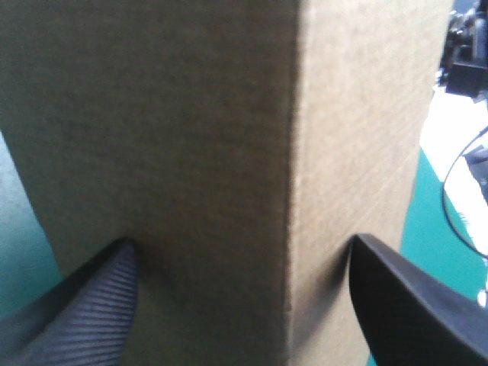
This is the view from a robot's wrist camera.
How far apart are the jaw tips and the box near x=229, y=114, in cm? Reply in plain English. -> Straight-line range from the fingertips to the box near x=229, y=114: 5.9 centimeters.
